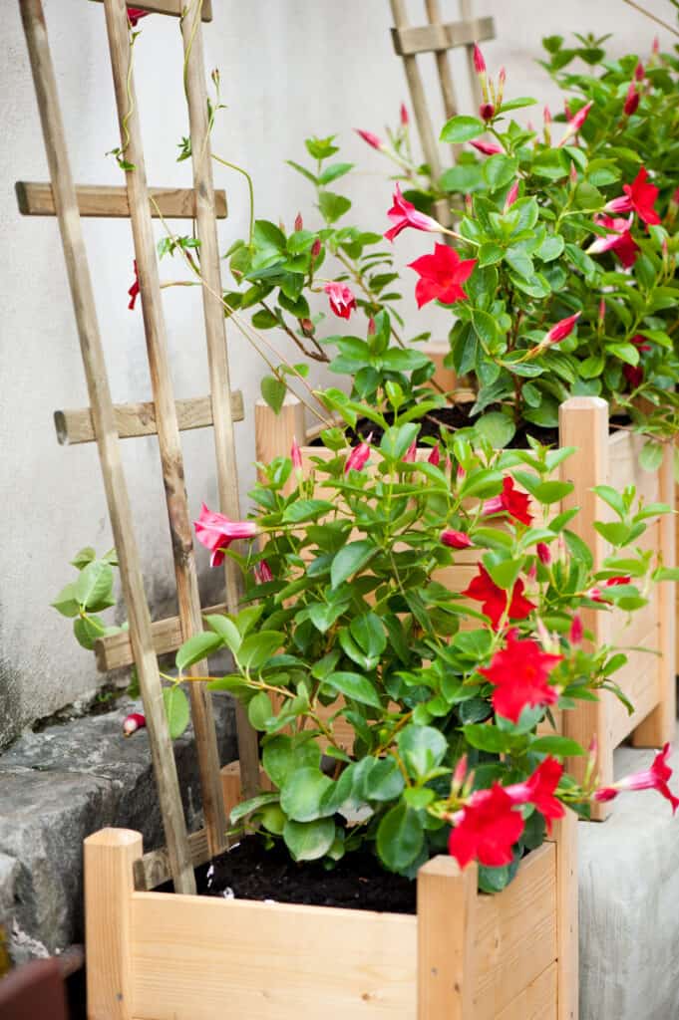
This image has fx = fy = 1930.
The true width of the mandevilla plant seen at (418, 645) is 41 cm.
For the red mandevilla flower seen at (520, 677), the width is 7 cm.
The red mandevilla flower seen at (520, 677) lies at roughly 163 cm from the camera.
